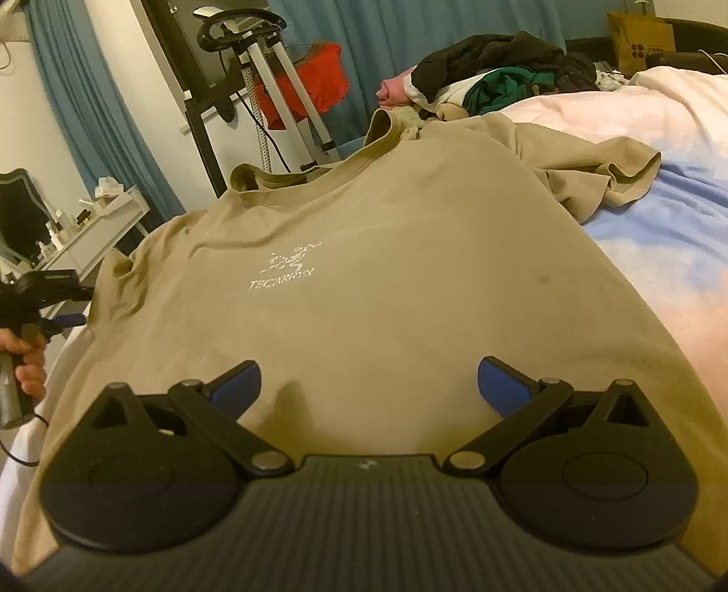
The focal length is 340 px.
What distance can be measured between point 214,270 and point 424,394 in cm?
23.4

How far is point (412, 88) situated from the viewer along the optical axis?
916mm

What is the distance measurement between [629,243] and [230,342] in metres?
0.27

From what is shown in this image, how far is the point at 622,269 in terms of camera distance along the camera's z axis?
0.15m

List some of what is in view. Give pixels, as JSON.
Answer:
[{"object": "white chest logo", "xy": [288, 260]}]

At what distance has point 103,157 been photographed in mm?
1241

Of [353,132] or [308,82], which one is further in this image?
[353,132]

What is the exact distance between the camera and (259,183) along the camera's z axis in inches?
15.28

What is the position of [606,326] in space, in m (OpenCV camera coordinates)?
(0.107, 0.019, 0.125)

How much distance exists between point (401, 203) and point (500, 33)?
49.85 inches

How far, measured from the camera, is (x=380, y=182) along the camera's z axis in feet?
0.99

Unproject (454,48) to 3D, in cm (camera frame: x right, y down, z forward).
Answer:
(24.4, -67.7, 78.0)

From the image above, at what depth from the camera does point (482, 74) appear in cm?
78.1

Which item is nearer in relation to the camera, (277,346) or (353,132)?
(277,346)

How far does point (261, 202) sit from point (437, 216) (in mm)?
234

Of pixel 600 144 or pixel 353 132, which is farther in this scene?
pixel 353 132

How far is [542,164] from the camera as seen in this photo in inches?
8.83

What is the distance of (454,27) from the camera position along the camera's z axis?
99.3 centimetres
